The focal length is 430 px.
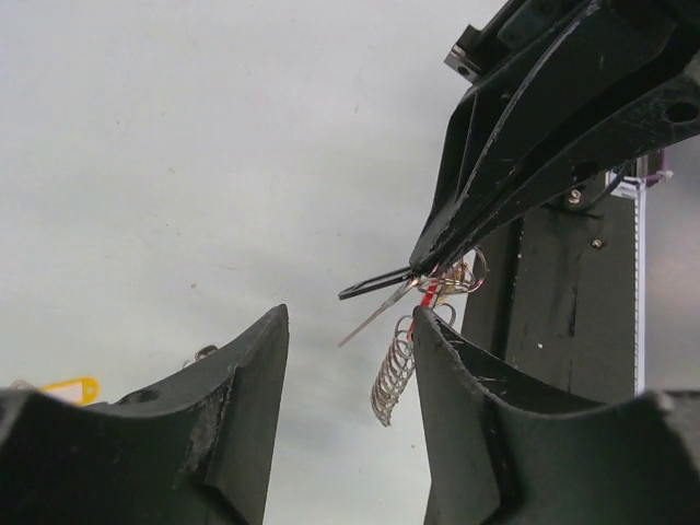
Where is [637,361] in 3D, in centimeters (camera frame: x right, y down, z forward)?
(26.1, 8.8, 39.0)

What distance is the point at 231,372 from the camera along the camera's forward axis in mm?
89

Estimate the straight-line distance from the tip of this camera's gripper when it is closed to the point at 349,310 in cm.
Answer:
24.5

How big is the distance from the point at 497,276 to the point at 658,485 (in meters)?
0.407

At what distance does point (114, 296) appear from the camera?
383 millimetres

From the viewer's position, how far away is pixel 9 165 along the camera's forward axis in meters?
0.430

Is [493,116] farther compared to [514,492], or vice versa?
[493,116]

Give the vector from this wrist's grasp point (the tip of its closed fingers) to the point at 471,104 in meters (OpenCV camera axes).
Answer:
(0.052, -0.086, 0.030)

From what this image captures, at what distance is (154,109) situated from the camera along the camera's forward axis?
0.471 meters

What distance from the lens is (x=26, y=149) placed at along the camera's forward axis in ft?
1.441

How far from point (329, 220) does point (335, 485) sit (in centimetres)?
23.8

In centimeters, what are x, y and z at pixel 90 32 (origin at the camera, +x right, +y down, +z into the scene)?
(-31.8, -28.2, 51.1)

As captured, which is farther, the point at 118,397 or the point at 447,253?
the point at 118,397

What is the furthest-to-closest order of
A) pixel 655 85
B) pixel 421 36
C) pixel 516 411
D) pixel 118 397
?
pixel 421 36, pixel 118 397, pixel 655 85, pixel 516 411

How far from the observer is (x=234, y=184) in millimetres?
440

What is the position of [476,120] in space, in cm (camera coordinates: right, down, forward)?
(4.9, -5.8, 17.2)

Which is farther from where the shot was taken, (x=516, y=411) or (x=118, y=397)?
(x=118, y=397)

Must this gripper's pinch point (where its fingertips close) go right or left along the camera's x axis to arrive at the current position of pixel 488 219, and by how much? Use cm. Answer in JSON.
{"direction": "right", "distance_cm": 5.5}

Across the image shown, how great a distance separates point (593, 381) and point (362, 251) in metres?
0.240

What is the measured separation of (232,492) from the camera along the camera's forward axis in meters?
0.080

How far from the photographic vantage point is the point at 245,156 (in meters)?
0.454

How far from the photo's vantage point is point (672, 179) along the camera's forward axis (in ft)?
1.570

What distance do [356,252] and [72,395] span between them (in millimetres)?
270

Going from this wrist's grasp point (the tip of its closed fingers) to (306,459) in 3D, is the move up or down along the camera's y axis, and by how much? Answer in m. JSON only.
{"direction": "down", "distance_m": 0.138}

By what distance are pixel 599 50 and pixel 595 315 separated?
34.8 centimetres

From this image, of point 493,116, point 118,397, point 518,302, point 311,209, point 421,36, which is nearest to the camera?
point 493,116

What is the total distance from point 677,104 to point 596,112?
20 millimetres
